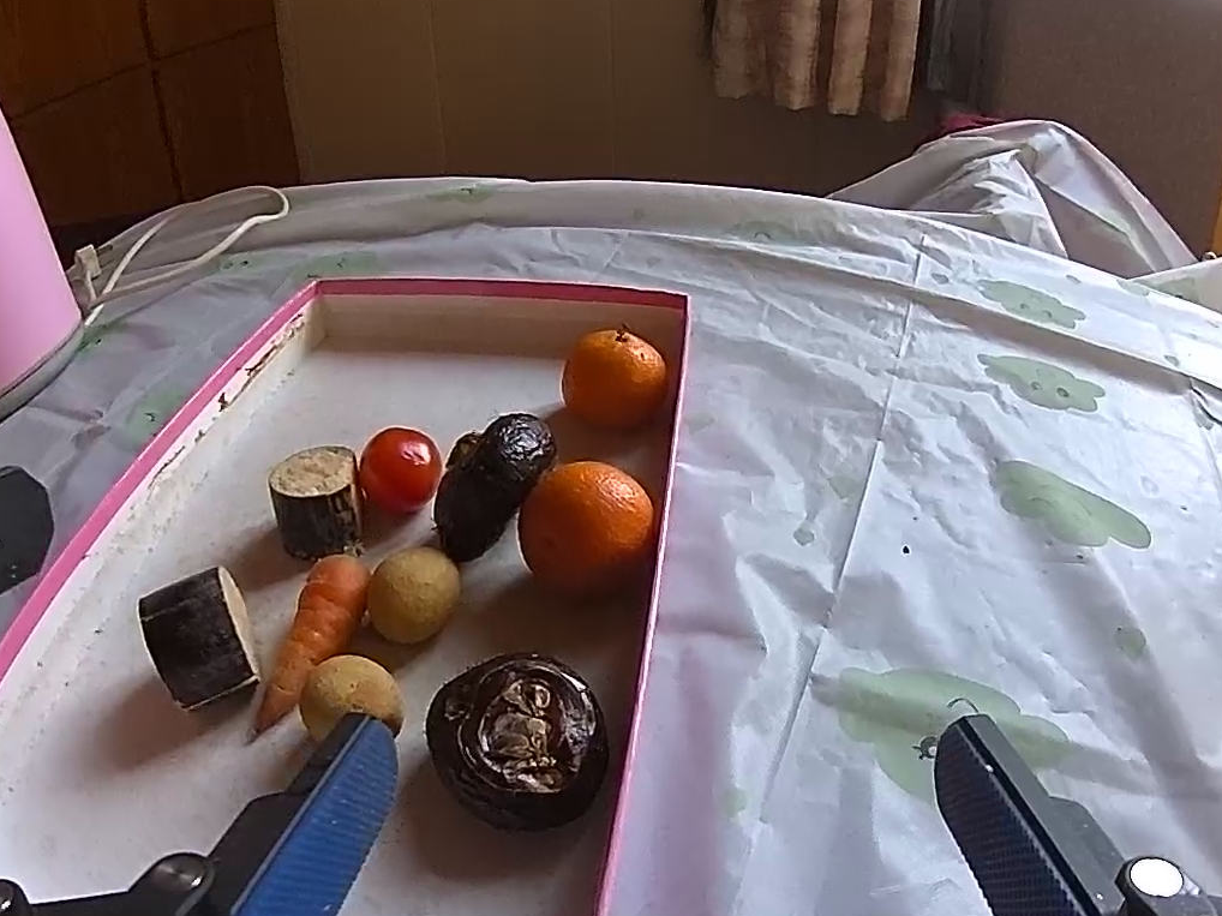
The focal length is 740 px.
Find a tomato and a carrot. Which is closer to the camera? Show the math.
Tomato: pixel (401, 468), depth ≈ 23.1 cm
Carrot: pixel (317, 624), depth ≈ 18.8 cm
Comparison: 18.8 < 23.1
Closer: carrot
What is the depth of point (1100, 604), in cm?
22.2
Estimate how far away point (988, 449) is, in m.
0.286
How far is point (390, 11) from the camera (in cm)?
121.4
